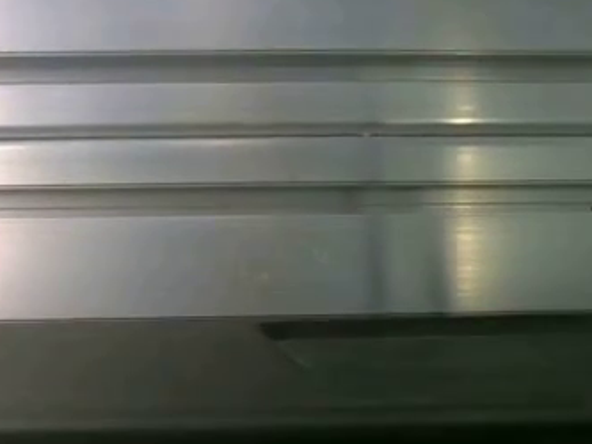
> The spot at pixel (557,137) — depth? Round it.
~23 cm.
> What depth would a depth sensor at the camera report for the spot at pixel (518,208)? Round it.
~23 cm.
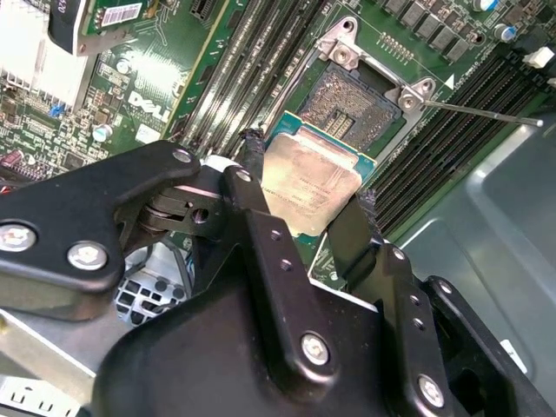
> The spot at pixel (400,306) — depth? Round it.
~9 cm.
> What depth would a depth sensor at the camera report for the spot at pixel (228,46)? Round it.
~18 cm.
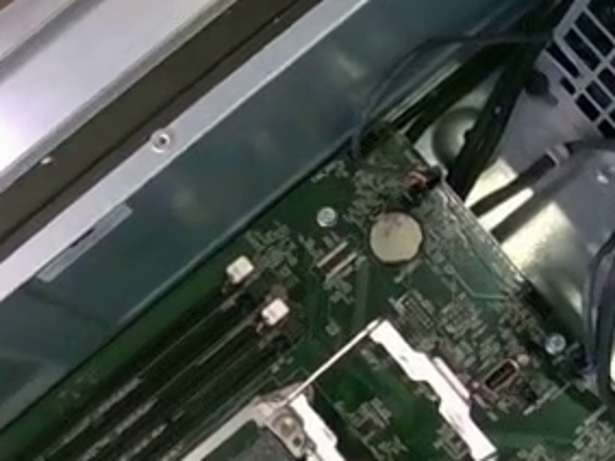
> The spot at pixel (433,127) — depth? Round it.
~37 cm.
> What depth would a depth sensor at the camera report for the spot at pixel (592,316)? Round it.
~29 cm.
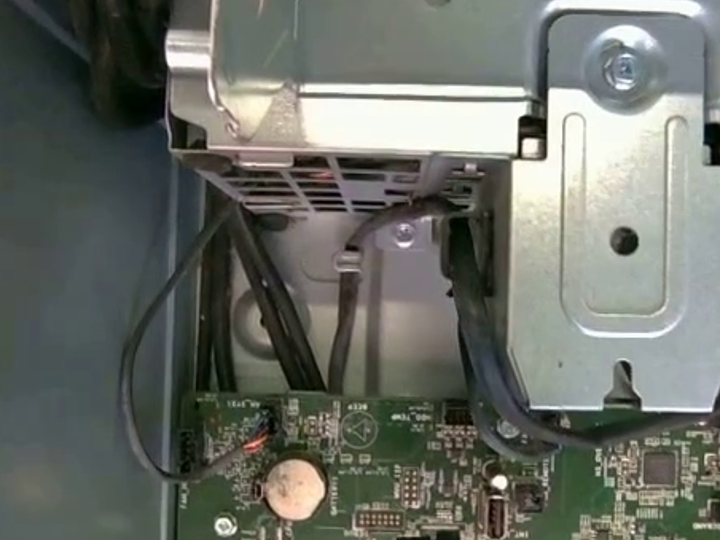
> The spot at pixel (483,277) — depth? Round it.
~15 cm.
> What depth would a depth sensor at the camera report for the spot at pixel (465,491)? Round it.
~21 cm.
